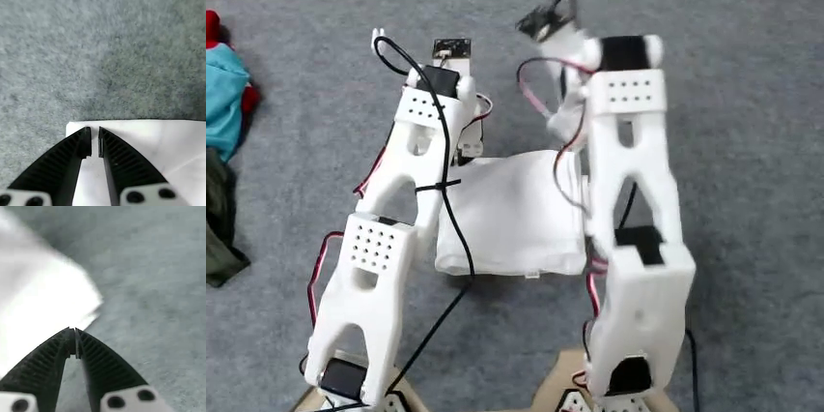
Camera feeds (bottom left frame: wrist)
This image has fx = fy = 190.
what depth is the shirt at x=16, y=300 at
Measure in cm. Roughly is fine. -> 20
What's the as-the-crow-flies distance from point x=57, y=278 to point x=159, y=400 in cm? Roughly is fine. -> 16
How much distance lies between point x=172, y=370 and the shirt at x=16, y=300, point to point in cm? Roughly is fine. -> 21
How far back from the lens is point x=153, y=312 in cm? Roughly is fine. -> 23
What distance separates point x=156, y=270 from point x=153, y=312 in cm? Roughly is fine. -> 5
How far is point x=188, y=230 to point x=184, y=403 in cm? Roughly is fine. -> 23
